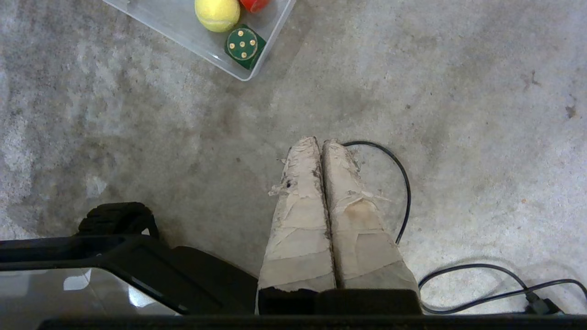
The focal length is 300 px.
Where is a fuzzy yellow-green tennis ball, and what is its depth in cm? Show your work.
Pixel: (218, 23)
Endpoints: (196, 16), (239, 16)
Span in pixels = 239 − 196 = 43 px
Actual span ≈ 6.2 cm
Depth = focal length × actual span ÷ span in pixels = 300 × 6.2 ÷ 43 = 43.3 cm
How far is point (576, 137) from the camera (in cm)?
47.6
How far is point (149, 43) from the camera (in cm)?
48.3
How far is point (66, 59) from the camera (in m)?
0.497
